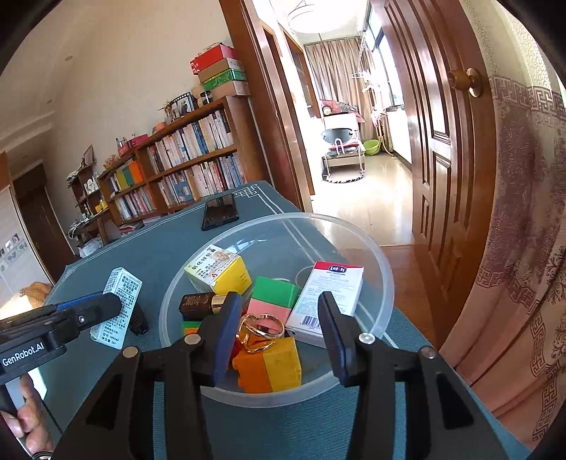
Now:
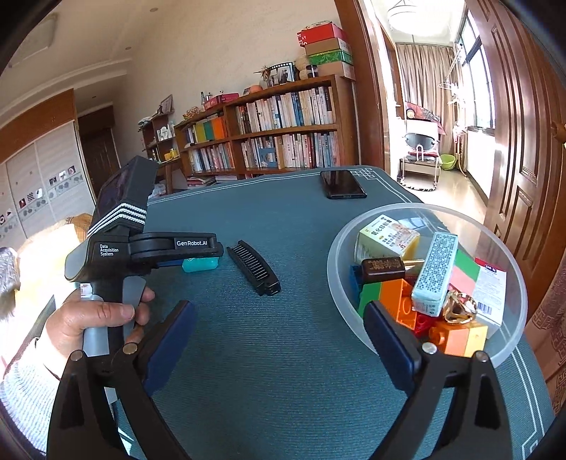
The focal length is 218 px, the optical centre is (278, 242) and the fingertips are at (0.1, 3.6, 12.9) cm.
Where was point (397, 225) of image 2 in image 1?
[219, 253]
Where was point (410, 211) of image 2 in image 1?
[253, 229]
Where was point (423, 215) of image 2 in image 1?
[264, 231]
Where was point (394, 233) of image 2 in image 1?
[212, 262]
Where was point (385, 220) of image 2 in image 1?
[209, 251]
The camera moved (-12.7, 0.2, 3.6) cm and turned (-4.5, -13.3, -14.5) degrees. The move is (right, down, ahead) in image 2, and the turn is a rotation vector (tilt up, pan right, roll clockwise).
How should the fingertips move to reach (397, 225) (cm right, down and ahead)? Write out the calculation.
Same point in image 1: (219, 253)
Lens distortion: too large to triangulate
Depth ≈ 19.4 cm
Right of the camera ≈ 11.9 cm
Down from the camera ≈ -1.6 cm
From the fingertips = (right, down, depth) - fingertips = (11.9, -1.6, 19.4) - (0.1, 3.6, 12.9) = (11.8, -5.2, 6.5) cm
Between the fingers? no
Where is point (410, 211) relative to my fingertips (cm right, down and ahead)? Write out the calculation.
Same point in image 1: (253, 229)
Lens distortion: too large to triangulate
Depth ≈ 23.8 cm
Right of the camera ≈ 16.6 cm
Down from the camera ≈ -3.9 cm
From the fingertips = (right, down, depth) - fingertips = (16.6, -3.9, 23.8) - (0.1, 3.6, 12.9) = (16.5, -7.5, 10.9) cm
Between the fingers? no
